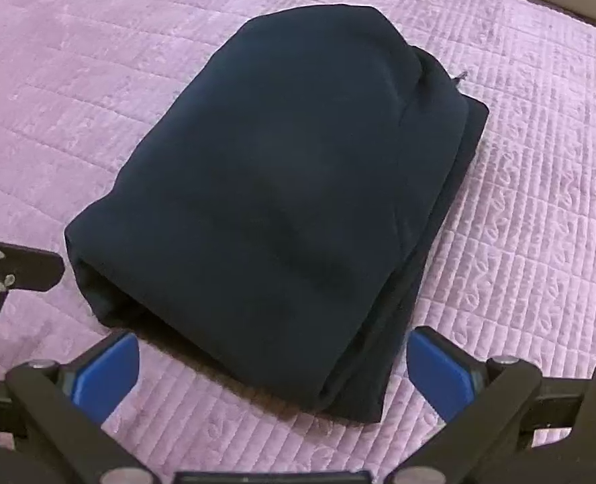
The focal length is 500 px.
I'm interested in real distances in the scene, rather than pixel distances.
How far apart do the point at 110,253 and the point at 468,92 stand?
0.407 meters

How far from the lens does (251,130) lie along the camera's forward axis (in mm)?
356

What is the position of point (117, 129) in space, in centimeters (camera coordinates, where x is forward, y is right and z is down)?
(48.3, -18.7, -11.6)

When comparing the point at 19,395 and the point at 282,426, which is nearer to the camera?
the point at 19,395

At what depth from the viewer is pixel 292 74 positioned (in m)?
0.381

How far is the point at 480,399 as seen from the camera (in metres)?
0.078

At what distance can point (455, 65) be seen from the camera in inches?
20.98

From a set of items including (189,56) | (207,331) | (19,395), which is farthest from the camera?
(189,56)

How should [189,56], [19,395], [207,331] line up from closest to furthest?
[19,395] < [207,331] < [189,56]

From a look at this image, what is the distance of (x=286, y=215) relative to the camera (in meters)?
0.328

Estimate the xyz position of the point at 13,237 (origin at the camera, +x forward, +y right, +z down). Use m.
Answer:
(0.417, -0.270, -0.001)

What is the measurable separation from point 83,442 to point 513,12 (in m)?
0.718

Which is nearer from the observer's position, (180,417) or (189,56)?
(180,417)

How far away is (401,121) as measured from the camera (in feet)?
1.243

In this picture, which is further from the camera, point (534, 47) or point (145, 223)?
point (534, 47)

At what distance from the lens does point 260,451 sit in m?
0.327

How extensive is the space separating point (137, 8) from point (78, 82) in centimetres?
15.9

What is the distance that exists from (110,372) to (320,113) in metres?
0.289

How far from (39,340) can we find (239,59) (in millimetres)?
290

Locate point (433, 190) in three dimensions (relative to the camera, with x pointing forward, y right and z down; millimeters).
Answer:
(367, 103, -38)

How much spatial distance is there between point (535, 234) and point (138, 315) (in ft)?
1.140

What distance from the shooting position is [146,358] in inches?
14.22

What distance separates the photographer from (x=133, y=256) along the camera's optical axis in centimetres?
31.8
